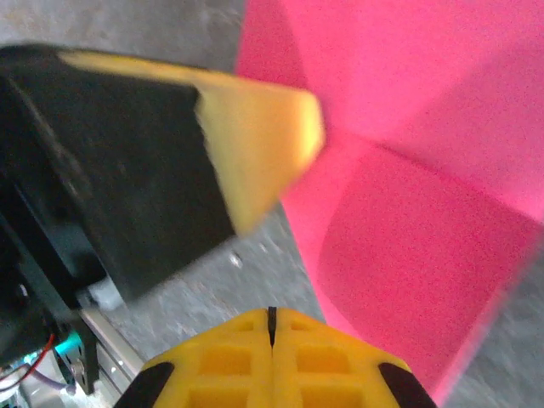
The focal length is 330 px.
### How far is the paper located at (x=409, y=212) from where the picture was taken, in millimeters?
It's 86 millimeters away.

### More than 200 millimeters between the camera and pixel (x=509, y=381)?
No

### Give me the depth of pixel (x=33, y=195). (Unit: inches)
Roughly 2.8 inches.

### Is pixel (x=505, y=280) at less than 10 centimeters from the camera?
Yes

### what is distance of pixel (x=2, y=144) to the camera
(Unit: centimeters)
The depth is 6.6 centimeters.

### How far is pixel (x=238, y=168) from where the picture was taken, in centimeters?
About 7.3 centimeters.

